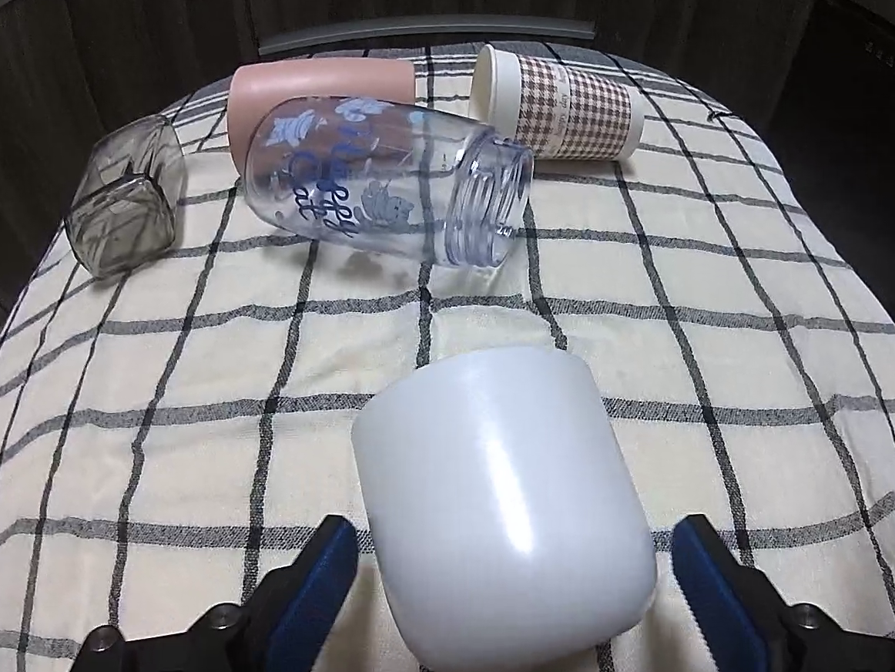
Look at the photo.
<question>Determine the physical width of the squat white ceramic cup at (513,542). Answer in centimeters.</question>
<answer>About 6.1 centimeters, judging by the image.</answer>
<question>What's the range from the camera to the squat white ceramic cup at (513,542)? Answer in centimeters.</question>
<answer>Looks like 8.8 centimeters.</answer>
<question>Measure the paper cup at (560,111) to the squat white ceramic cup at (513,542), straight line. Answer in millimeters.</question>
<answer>They're about 227 millimeters apart.</answer>
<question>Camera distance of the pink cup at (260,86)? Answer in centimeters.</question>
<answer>I'd say 18.8 centimeters.</answer>
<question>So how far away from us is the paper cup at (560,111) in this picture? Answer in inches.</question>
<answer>Its depth is about 8.8 inches.</answer>
